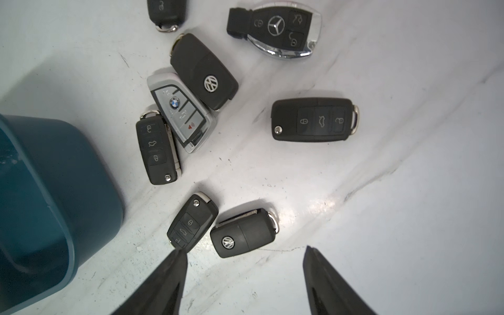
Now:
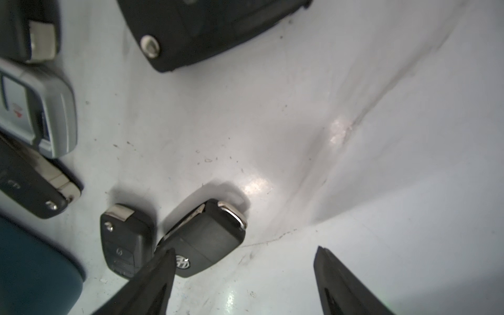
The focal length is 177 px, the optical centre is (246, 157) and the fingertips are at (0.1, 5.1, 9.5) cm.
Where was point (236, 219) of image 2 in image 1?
[275, 225]
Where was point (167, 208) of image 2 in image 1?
[228, 205]
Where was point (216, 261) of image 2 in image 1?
[251, 249]
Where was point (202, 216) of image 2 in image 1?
[257, 215]
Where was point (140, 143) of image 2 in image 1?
[235, 162]
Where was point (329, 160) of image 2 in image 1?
[334, 208]
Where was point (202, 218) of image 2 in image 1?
[257, 216]
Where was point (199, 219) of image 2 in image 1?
[255, 216]
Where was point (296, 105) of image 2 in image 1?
[326, 174]
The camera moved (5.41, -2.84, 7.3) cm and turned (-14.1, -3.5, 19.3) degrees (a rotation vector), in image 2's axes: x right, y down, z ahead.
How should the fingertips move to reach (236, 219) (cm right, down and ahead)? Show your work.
Match in image 1: (275, 225)
Lens distortion: small
With the camera's turn undone = (275, 225) rotated by (14.1, 3.5, -19.3) degrees = (297, 165)
Disparity in x = 297 - 236 = 61 px
Pixels from centre = 297 - 246 = 51 px
Depth = (focal length * move right - pixels from centre * move ahead) / disparity = (177 * 5.41 - 51 * 7.3) / 61 = (957.57 - 372.3) / 61 = 585.27 / 61 = 9.6 cm
Right of the camera ~ -0.5 cm
Down from the camera ~ 3.1 cm
Offset = (right, down, depth) - fingertips = (-0.5, 3.1, 9.6) - (0.1, 5.1, 9.5) = (-0.6, -2.0, 0.1) cm
Between the fingers? maybe
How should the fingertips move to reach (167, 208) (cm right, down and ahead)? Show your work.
Match in image 1: (228, 205)
Lens distortion: small
With the camera's turn undone = (228, 205) rotated by (14.1, 3.5, -19.3) degrees = (248, 162)
Disparity in x = 248 - 167 = 81 px
Pixels from centre = 248 - 246 = 2 px
Depth = (focal length * move right - pixels from centre * move ahead) / disparity = (177 * 5.41 - 2 * 7.3) / 81 = (957.57 - 14.6) / 81 = 942.97 / 81 = 11.6 cm
Right of the camera ~ -5.2 cm
Down from the camera ~ 3.1 cm
Offset = (right, down, depth) - fingertips = (-5.2, 3.1, 11.6) - (0.1, 5.1, 9.5) = (-5.3, -2.0, 2.1) cm
Between the fingers? no
